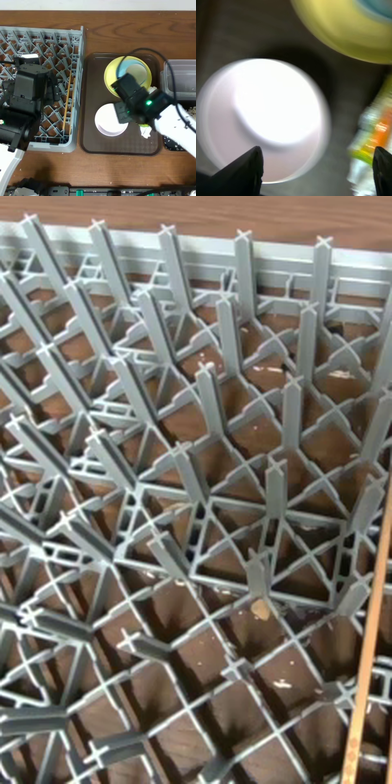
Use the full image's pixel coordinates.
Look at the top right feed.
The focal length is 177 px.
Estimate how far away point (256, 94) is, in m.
0.208
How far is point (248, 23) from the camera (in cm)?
20.0
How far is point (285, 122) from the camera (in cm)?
20.6
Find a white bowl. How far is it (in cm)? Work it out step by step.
Location: (263, 120)
Endpoints: (197, 97), (327, 140)
Span in the image = √((327 - 197)² + (140 - 97)²) = 137 px
Physical span ≈ 16.5 cm
Depth = focal length × physical span / span in the image = 177 × 16.5 / 137 = 21.3 cm
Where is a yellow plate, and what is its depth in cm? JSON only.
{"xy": [372, 37], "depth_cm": 18.9}
